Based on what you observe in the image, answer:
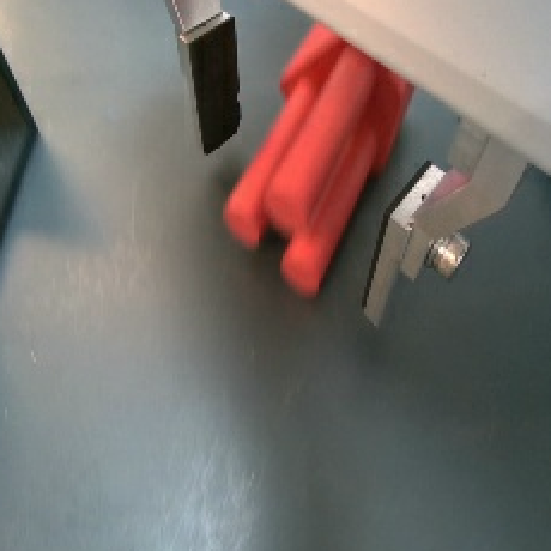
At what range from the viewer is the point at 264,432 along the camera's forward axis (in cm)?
12.5

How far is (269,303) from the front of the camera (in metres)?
0.146

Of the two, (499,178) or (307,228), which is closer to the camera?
(499,178)

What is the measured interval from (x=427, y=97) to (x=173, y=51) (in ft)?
0.469

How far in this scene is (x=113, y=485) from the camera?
116 mm

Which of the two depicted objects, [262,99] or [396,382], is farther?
[262,99]

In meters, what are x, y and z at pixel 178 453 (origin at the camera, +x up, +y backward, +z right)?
(-0.044, -0.121, -0.032)

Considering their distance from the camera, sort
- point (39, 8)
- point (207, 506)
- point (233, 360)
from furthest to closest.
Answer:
point (39, 8), point (233, 360), point (207, 506)

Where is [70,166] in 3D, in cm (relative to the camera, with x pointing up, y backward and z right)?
(3.8, -17.3, -9.5)

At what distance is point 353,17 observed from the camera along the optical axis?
7.7cm

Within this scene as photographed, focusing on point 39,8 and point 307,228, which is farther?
point 39,8

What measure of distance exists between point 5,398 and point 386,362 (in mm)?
134

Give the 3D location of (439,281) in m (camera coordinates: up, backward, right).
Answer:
(-0.002, -0.152, 0.067)

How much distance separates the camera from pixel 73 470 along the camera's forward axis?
0.118m

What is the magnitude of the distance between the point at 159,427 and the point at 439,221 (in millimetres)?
99

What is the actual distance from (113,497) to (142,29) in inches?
7.67

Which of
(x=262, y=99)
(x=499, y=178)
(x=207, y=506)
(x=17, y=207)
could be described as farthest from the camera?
(x=262, y=99)

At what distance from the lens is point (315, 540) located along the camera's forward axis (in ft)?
0.367

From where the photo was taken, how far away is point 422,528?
11.4 cm

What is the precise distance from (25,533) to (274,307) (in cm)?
9.5

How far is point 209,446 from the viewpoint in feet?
0.402

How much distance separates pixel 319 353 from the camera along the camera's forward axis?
0.451 ft
